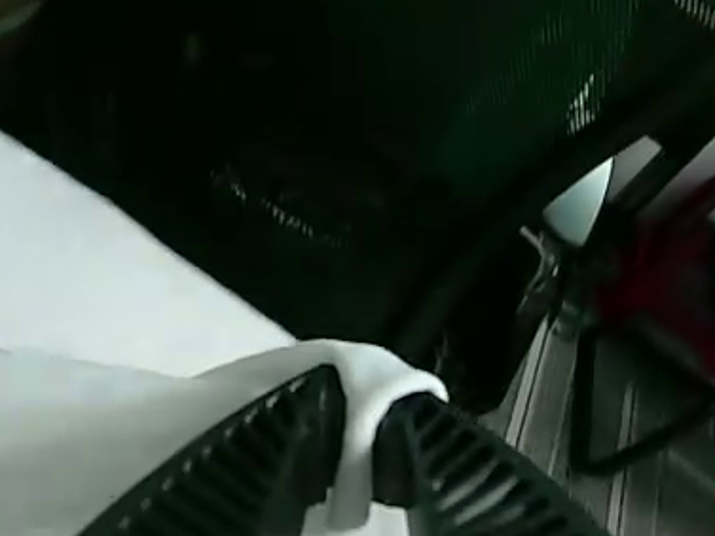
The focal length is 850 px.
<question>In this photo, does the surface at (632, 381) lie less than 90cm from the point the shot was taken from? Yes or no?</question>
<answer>No</answer>
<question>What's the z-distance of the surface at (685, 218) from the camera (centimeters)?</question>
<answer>177.7</answer>
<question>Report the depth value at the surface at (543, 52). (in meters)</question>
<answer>0.587</answer>
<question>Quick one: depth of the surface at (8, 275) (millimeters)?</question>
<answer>390</answer>
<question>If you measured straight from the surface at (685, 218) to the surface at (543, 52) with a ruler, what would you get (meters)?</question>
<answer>1.319</answer>
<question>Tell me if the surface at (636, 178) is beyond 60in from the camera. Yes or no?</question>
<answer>Yes</answer>
